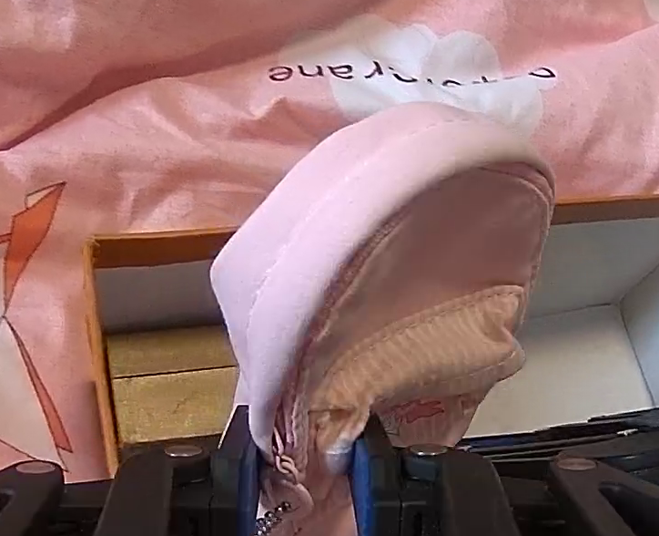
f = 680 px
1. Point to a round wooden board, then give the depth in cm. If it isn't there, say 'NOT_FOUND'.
NOT_FOUND
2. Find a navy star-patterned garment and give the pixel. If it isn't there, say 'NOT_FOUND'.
NOT_FOUND
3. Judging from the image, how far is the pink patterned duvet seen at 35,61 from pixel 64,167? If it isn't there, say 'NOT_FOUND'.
5.7 cm
